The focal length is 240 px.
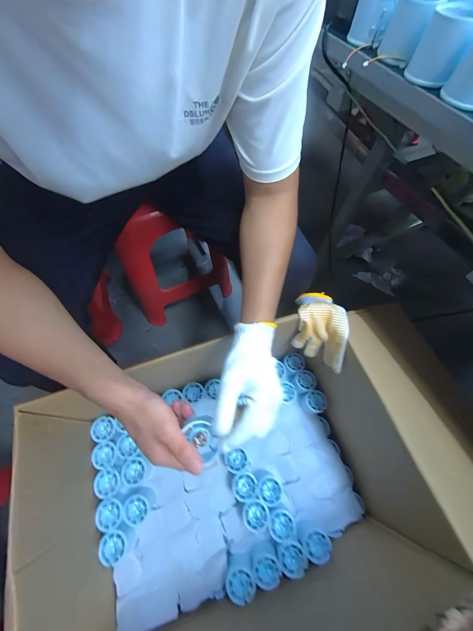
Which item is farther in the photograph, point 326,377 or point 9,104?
point 326,377

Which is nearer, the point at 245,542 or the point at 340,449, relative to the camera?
the point at 245,542

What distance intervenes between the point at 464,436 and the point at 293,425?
1.129 feet

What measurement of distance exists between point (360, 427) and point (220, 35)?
622mm

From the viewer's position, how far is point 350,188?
0.718m

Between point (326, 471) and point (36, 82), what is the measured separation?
30.95 inches

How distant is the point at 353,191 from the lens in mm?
711

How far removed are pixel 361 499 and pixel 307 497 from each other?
0.416ft

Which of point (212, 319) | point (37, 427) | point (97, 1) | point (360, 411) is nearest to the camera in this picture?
point (97, 1)

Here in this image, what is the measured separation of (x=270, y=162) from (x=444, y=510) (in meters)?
0.533

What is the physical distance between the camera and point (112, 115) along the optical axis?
0.229 m

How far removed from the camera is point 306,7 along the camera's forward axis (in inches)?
7.89

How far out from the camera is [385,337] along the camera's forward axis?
0.481 m

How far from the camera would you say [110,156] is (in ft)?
0.900

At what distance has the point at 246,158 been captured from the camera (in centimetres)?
31.8

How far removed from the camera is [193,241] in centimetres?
113.1

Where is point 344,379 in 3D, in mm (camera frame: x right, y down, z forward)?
(233, 137, 519)

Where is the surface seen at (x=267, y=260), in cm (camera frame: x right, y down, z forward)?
(4.5, -8.1, 35.3)

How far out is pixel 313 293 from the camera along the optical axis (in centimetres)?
51.6

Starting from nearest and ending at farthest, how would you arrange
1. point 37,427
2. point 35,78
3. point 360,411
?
1. point 35,78
2. point 37,427
3. point 360,411

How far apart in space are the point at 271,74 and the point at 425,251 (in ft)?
3.292

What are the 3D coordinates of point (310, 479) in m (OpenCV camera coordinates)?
(0.179, 0.399, 0.583)

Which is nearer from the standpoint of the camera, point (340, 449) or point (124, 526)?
point (124, 526)
